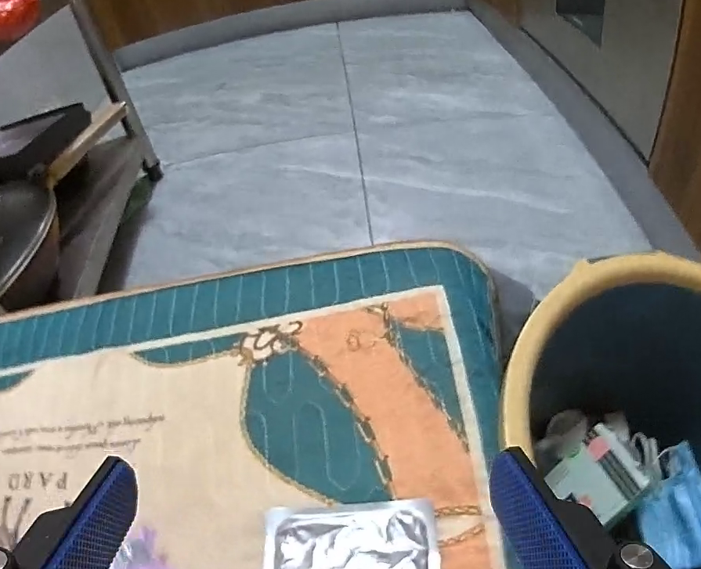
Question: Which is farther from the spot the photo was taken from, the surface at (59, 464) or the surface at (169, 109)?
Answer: surface at (169, 109)

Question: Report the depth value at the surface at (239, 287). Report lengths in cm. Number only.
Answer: 37.2

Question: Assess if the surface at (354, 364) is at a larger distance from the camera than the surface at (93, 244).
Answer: No

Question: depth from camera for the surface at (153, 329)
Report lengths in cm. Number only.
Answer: 35.8

